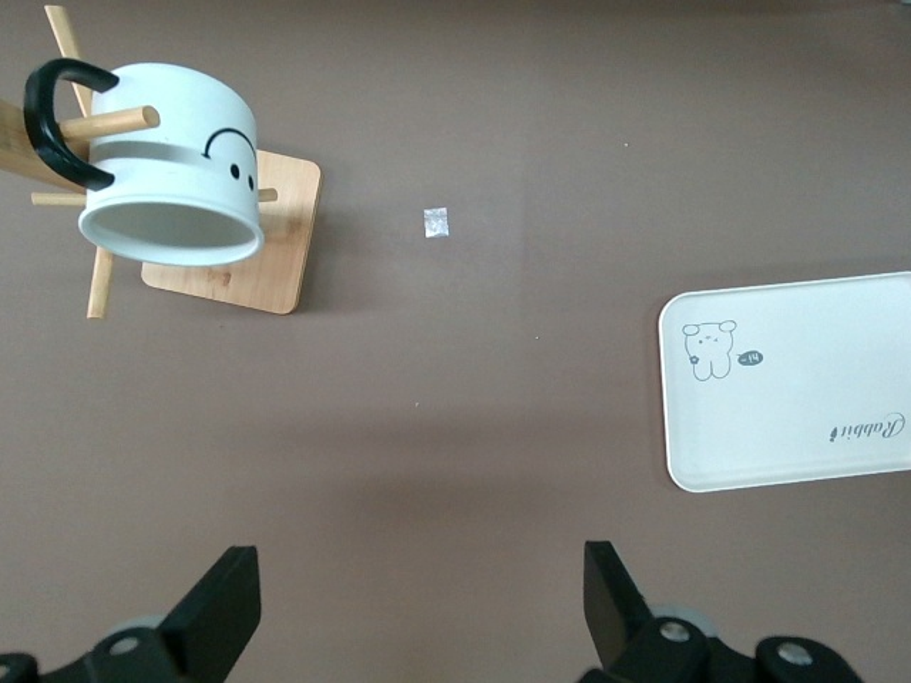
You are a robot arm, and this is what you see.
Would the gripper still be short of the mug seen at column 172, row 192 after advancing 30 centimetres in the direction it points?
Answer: no
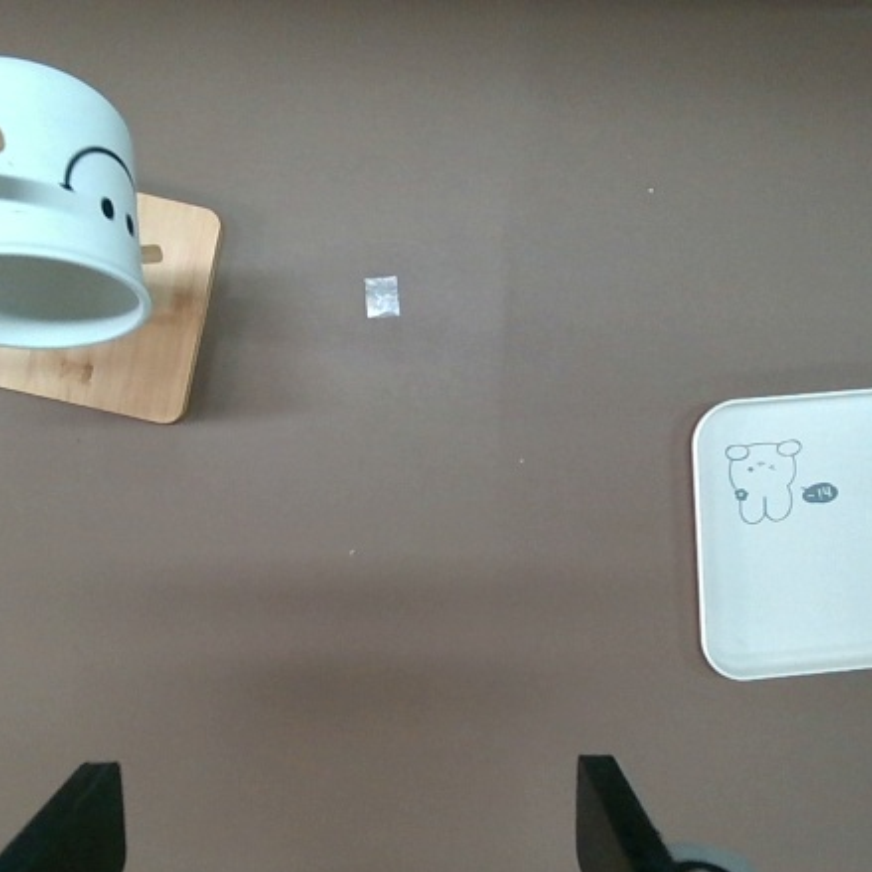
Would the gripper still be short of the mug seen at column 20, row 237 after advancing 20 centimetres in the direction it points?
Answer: no
